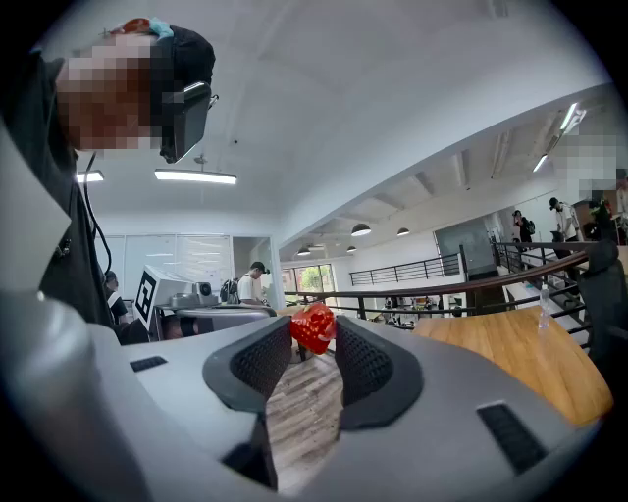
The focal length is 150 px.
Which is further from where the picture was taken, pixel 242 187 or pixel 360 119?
pixel 242 187

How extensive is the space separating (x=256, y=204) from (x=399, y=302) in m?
5.776

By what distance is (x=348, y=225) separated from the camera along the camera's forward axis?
4.411 m

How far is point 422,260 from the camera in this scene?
3.776 m

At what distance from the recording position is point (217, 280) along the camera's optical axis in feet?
6.087

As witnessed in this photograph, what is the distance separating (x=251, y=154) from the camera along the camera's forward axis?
5.533ft

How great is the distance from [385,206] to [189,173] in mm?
3928

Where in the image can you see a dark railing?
(461, 279)

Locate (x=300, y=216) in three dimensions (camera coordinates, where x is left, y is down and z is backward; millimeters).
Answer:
(162, -469, -1936)

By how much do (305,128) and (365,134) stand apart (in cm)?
79.3

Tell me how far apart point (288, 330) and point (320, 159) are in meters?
1.871

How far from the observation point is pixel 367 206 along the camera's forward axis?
351.2 centimetres

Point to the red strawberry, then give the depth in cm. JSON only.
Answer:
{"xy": [314, 326], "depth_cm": 9.5}

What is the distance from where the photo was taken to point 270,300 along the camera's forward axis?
251.3 centimetres

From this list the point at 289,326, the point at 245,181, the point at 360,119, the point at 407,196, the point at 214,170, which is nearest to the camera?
the point at 289,326

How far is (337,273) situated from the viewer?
5.544 meters

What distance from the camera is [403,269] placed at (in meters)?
4.204

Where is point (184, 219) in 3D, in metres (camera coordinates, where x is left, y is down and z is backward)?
(1.889, -0.481, -1.784)

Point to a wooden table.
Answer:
(530, 354)

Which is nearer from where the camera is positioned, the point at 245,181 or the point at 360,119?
the point at 360,119
